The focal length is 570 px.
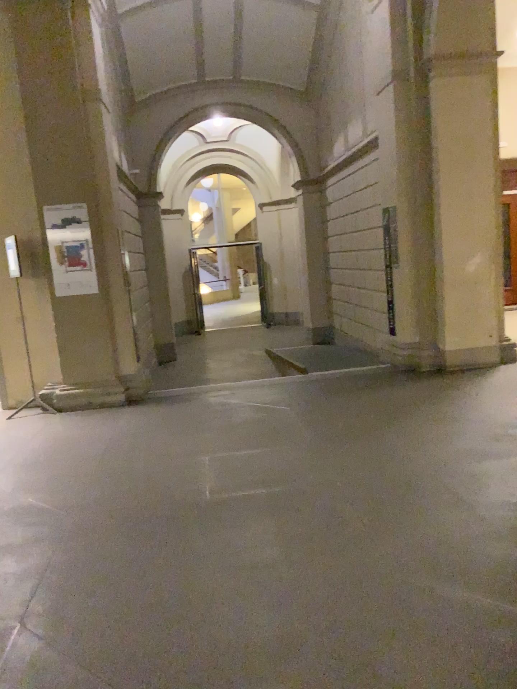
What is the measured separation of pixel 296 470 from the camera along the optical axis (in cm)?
372

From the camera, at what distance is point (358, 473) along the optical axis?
3586 mm

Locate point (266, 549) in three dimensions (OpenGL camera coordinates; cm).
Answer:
(4, -103, -278)

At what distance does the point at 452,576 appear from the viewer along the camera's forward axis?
7.93 ft

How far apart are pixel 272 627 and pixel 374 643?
15.5 inches

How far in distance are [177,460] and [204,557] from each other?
54.9 inches

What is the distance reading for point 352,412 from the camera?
16.1ft

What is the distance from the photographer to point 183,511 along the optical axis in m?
3.26

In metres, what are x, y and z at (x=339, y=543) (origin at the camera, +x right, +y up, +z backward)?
(0.40, -1.00, -2.76)

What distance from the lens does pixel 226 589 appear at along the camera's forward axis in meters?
2.47

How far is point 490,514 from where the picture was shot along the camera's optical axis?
2.91m

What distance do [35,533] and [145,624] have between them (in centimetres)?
117

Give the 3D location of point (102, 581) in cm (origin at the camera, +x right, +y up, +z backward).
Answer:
(-71, -112, -261)

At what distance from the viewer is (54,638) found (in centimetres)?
225

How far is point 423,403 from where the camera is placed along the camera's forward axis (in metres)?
4.97

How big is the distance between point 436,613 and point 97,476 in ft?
8.12
